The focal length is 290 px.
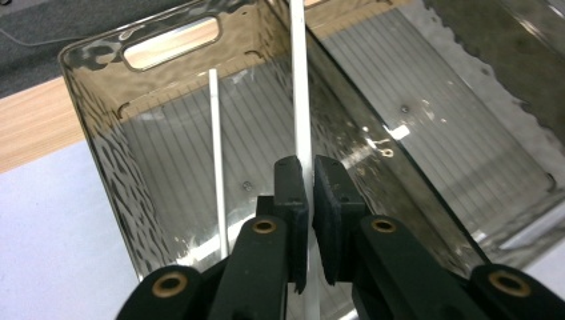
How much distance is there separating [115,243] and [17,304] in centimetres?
7.4

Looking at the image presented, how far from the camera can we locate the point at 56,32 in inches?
45.42

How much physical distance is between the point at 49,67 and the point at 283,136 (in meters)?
1.259

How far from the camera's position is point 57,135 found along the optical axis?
26.8 cm

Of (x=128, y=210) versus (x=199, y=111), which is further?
(x=199, y=111)

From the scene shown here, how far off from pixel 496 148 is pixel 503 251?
0.093 m

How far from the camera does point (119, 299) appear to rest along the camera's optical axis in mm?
211

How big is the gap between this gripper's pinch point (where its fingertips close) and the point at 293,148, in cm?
14.5

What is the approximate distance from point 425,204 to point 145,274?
0.545ft

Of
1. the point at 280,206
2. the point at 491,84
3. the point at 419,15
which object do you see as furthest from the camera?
the point at 419,15

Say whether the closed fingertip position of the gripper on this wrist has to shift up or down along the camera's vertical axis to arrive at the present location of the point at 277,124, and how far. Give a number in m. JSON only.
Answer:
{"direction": "up", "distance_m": 0.040}

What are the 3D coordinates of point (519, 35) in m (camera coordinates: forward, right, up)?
(0.229, 0.189, 0.100)

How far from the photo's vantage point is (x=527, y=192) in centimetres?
25.0

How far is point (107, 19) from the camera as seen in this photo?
118.8cm

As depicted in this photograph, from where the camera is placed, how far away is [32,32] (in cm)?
114.6

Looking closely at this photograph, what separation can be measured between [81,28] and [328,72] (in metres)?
1.365

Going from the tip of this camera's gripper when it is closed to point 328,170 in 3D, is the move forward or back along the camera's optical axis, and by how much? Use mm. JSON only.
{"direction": "back", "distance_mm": 24}

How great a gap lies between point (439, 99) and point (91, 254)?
334mm

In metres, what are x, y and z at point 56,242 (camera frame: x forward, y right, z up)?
(0.224, -0.177, -0.064)

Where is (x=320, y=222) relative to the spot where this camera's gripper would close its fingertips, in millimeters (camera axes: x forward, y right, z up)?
(-27, 2, -11)

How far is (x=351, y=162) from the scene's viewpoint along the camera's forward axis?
0.753 feet

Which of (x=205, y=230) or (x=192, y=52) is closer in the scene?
(x=205, y=230)

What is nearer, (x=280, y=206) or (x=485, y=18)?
(x=280, y=206)

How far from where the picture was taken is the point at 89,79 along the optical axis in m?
0.224

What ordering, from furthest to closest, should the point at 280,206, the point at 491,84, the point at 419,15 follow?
the point at 419,15 > the point at 491,84 > the point at 280,206

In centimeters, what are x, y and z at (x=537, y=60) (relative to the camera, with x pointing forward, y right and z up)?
(22.5, 20.0, 7.8)

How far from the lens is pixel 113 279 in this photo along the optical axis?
21.6cm
